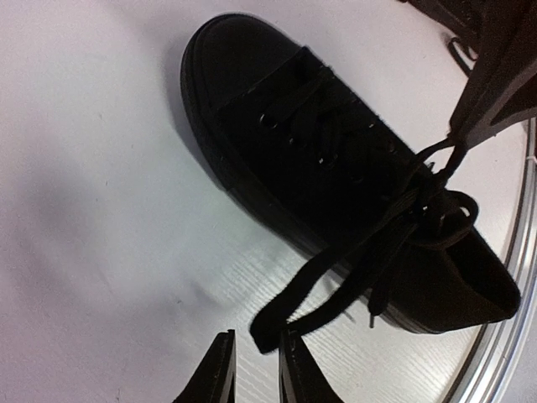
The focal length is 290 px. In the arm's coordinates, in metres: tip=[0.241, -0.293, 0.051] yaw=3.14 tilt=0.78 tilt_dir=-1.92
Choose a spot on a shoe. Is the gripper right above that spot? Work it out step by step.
Shoe: pixel (289, 140)
Spot straight below the gripper: (262, 340)
Offset right in the image: about 0.017 m
Offset up in the image: about 0.085 m
Image right, in the arm's axes = (cos(yaw), sin(yaw)) = (cos(3.14), sin(3.14)) = (-1.000, 0.002)
Image up, in the arm's axes = (-sin(yaw), cos(yaw)) = (-0.002, -1.000)
Move = offset right * image right + offset up * image up = 0.017 * (-1.000, 0.002) + 0.085 * (-0.002, -1.000) = (-0.017, -0.085) m
New position = tip + move = (0.241, -0.293) + (-0.017, -0.085) = (0.224, -0.378) m
Length of the move = sqrt((-0.017)^2 + (-0.085)^2) = 0.087 m
Lined up (within 0.02 m)? 0.087 >= 0.02, so no
